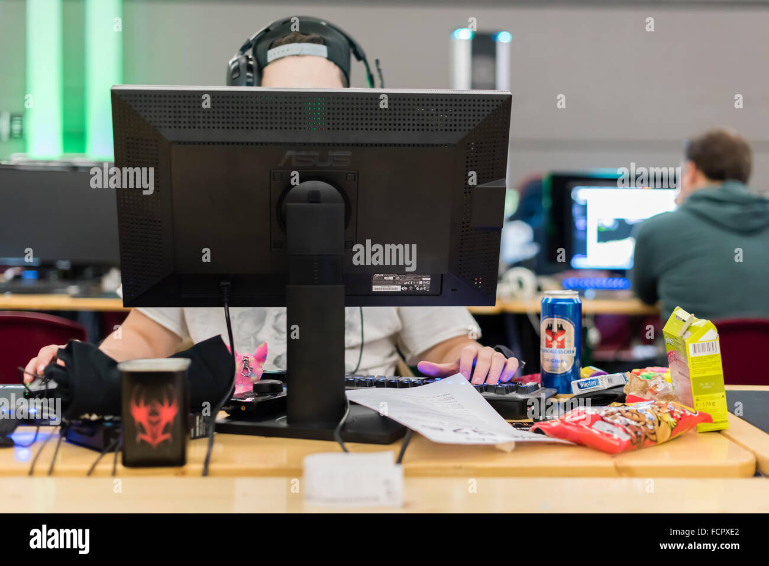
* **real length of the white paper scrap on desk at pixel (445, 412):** 1 foot
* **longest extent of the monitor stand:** 1 foot
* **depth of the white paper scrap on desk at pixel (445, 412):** 5 feet
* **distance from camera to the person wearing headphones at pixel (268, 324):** 6 feet
